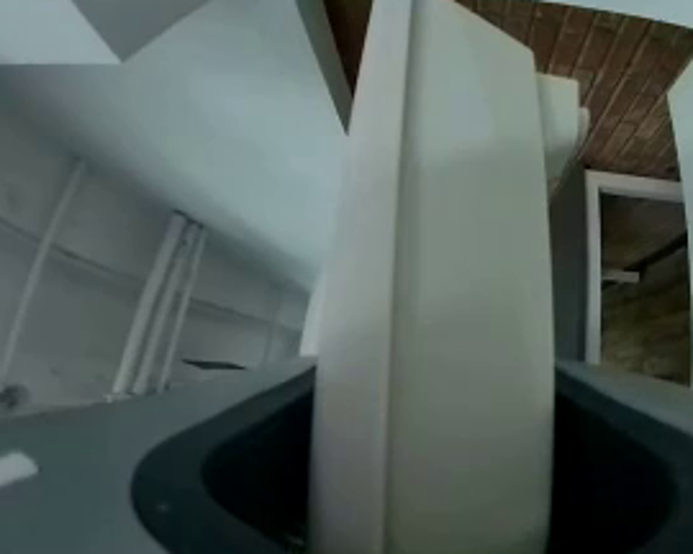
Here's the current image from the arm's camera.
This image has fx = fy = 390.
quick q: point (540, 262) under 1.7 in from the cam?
No
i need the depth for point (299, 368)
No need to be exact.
From the viewpoint of this photo, point (299, 368) is 10 cm away.
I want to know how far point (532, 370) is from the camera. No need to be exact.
The depth of point (532, 370) is 9 cm.
